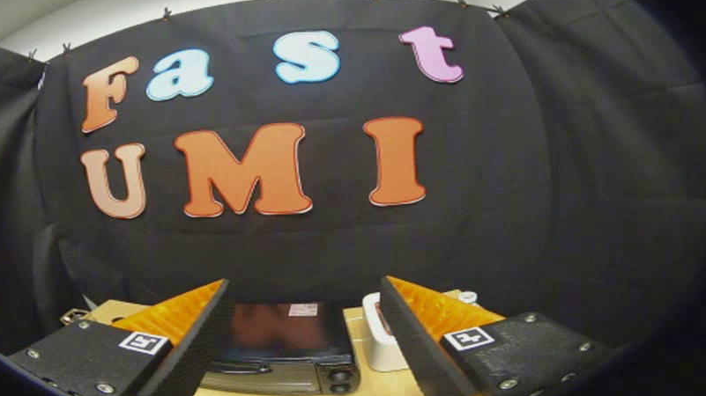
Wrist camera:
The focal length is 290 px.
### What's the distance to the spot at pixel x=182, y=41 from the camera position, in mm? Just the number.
655

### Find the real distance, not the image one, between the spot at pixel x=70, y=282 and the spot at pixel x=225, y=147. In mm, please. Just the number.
973

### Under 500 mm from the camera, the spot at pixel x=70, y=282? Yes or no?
no

